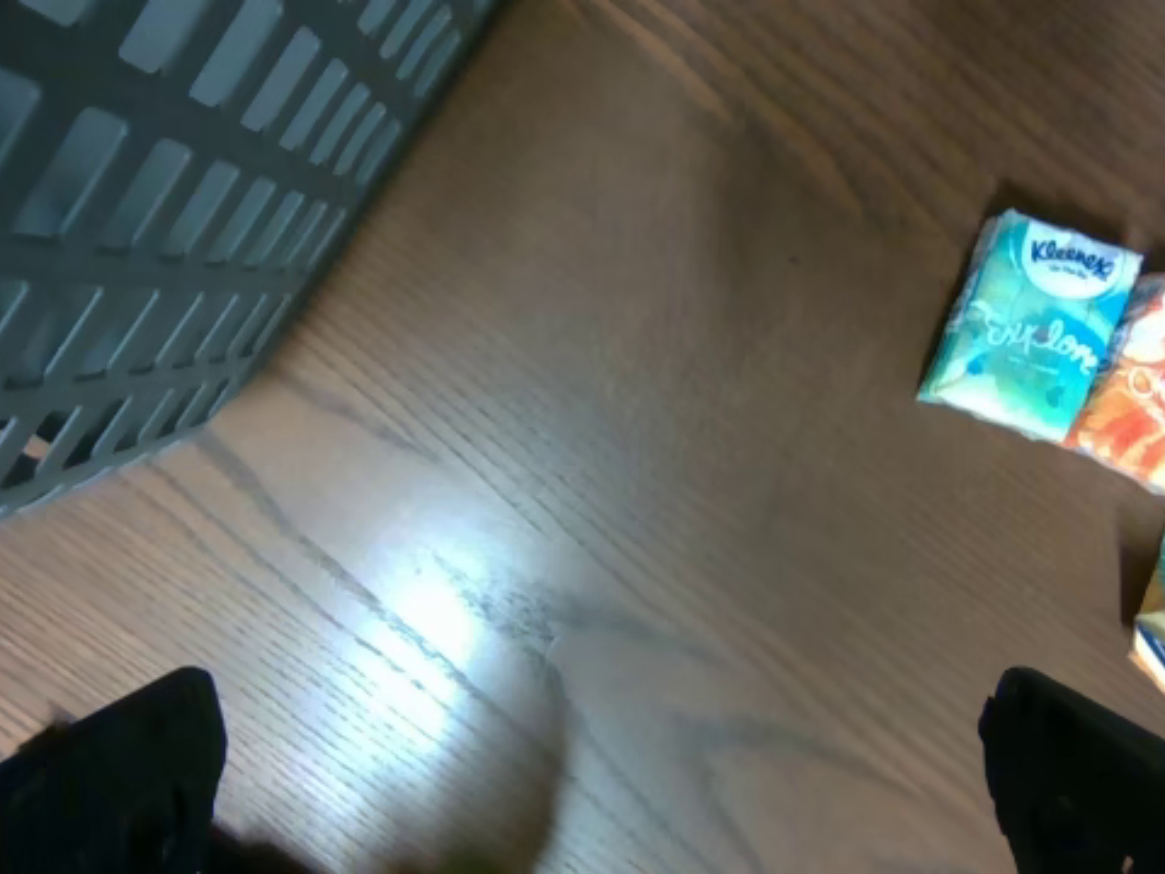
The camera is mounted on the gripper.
[request] From where this photo was taken, how far away is the teal packet near (x=1052, y=280)? No need to be exact. Tell me briefly.
[reply] Looks like 28 centimeters.
[request] Does the teal packet near (x=1052, y=280) measure less than 10 centimeters from side to side?
[reply] yes
